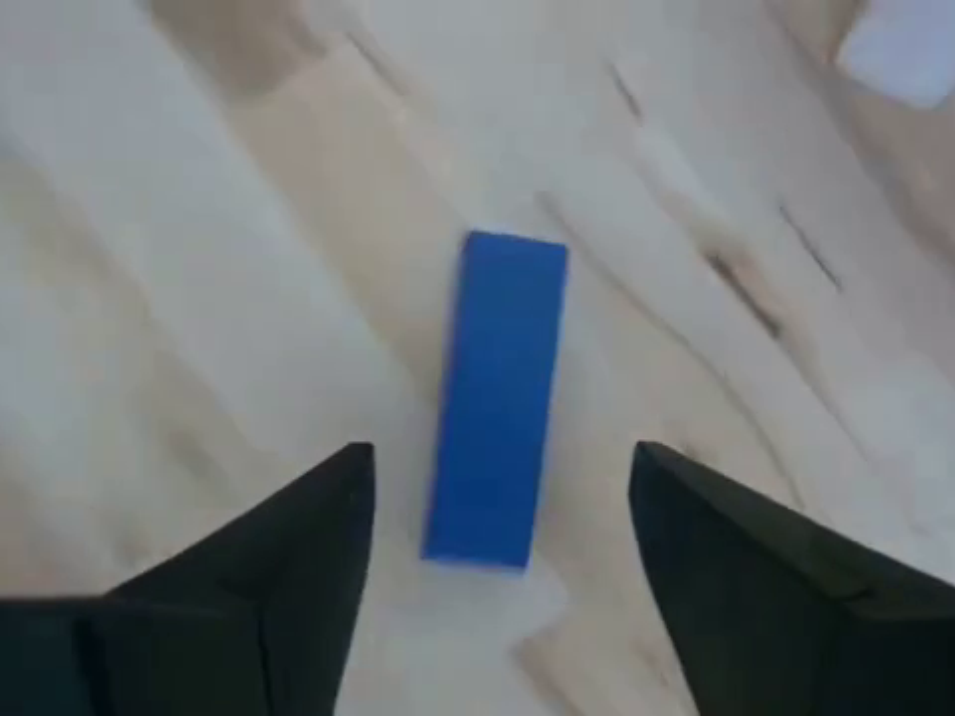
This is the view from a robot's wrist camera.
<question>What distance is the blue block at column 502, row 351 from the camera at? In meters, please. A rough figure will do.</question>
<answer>0.15</answer>
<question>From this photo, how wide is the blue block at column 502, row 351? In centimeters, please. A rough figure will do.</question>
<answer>2</answer>
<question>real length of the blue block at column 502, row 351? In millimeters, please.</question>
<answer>77</answer>
